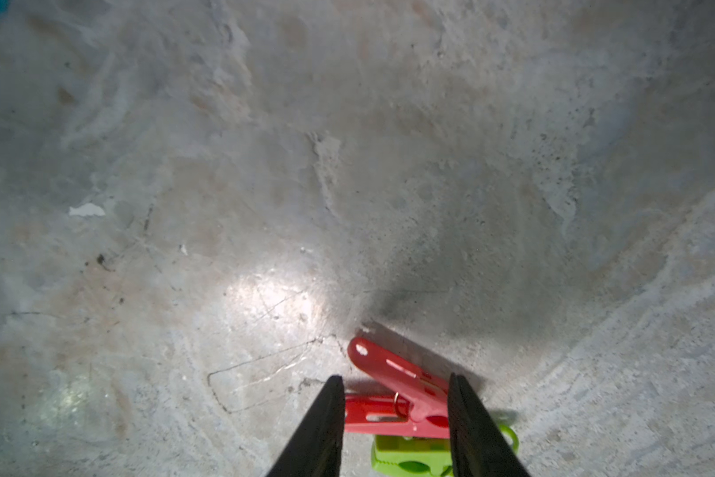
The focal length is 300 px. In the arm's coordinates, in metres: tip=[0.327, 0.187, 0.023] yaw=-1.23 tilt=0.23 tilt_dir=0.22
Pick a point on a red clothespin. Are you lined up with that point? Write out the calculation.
Red clothespin: at (393, 416)
Going straight down, the gripper lands at: (387, 368)
Error right in the image: about 0.002 m
Error up in the image: about -0.020 m
Image right, in the arm's axes = (cos(yaw), sin(yaw)) = (cos(-1.23), sin(-1.23)) = (0.334, -0.942)
Image up, in the arm's axes = (-sin(yaw), cos(yaw)) = (0.942, 0.334)
Move = error right * image right + error up * image up = 0.002 * (0.334, -0.942) + (-0.020) * (0.942, 0.334) = (-0.018, -0.009) m
New position = tip + move = (0.327, 0.187) + (-0.018, -0.009) = (0.309, 0.178) m
Distance to move = sqrt((-0.018)^2 + (-0.009)^2) = 0.02012 m
Lined up (within 0.02 m)? 0.02012 >= 0.02, so no
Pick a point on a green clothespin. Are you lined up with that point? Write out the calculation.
Green clothespin: at (408, 462)
Going straight down, the gripper lands at: (387, 368)
Error right in the image: about 0.008 m
Error up in the image: about -0.040 m
Image right, in the arm's axes = (cos(yaw), sin(yaw)) = (cos(-1.23), sin(-1.23)) = (0.334, -0.942)
Image up, in the arm's axes = (-sin(yaw), cos(yaw)) = (0.942, 0.334)
Move = error right * image right + error up * image up = 0.008 * (0.334, -0.942) + (-0.040) * (0.942, 0.334) = (-0.035, -0.021) m
New position = tip + move = (0.327, 0.187) + (-0.035, -0.021) = (0.292, 0.166) m
Distance to move = sqrt((-0.035)^2 + (-0.021)^2) = 0.041 m
Lined up (within 0.02 m)? 0.041 >= 0.02, so no
